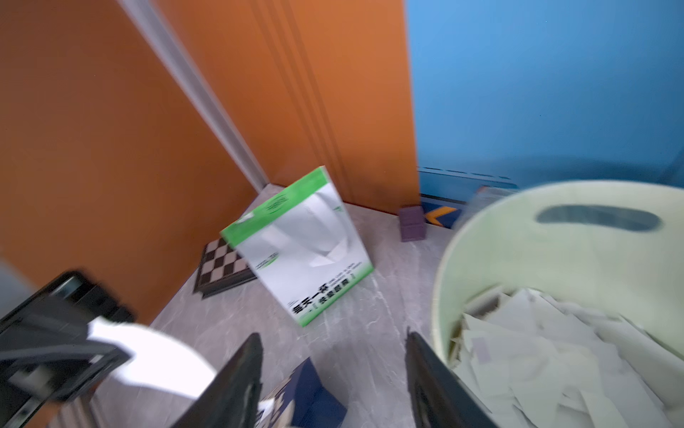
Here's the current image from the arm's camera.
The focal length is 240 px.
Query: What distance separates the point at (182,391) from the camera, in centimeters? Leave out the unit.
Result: 14.5
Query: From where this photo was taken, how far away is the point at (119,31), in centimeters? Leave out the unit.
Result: 55.0
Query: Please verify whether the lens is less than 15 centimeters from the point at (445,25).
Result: no
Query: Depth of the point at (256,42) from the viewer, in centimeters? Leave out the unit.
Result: 49.2
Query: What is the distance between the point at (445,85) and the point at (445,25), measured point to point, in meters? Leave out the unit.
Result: 0.076
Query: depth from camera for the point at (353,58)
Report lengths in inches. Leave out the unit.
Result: 16.2
